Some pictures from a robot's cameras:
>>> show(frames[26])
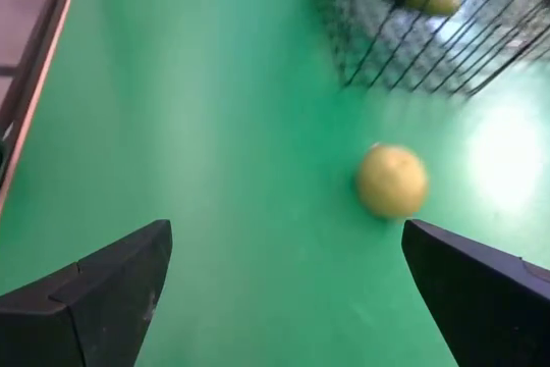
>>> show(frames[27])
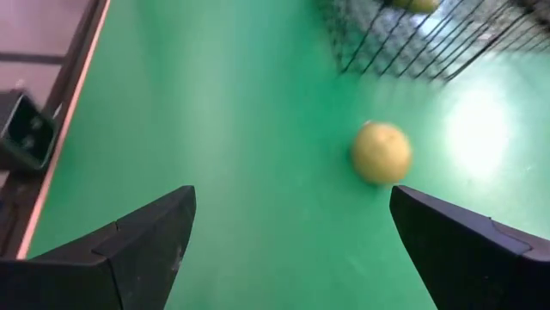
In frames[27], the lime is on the right.
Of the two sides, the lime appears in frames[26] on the right.
